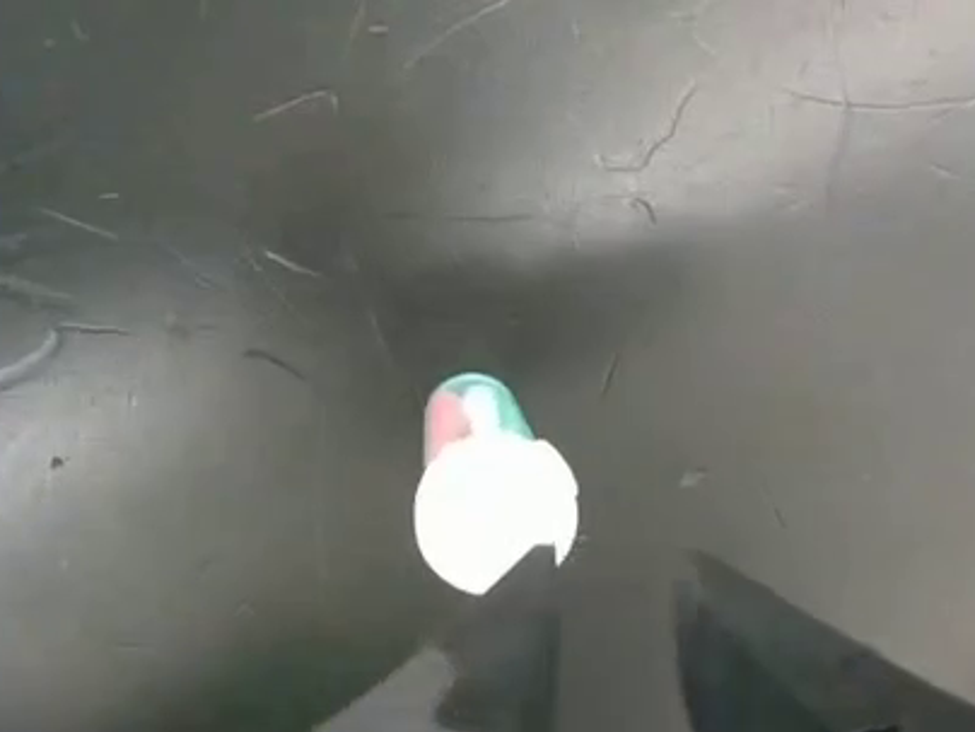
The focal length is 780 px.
**fingertips to the small bottle under 10 millimetres?**
No.

